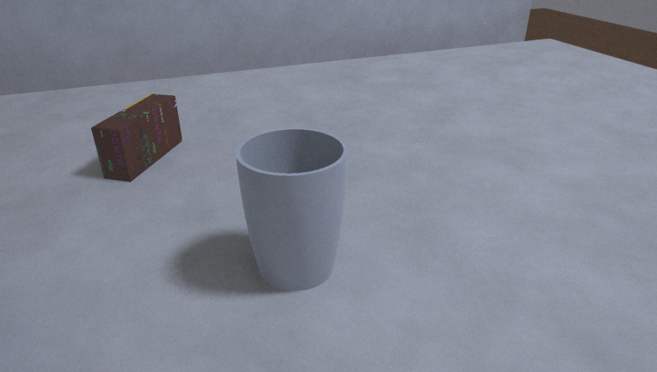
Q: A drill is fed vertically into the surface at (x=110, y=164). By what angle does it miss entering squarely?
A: Roughly 90°
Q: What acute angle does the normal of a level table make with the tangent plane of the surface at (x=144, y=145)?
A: Roughly 0°
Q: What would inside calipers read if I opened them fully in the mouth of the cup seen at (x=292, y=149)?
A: Roughly 6 centimetres
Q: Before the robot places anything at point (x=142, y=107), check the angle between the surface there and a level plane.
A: Roughly 0°
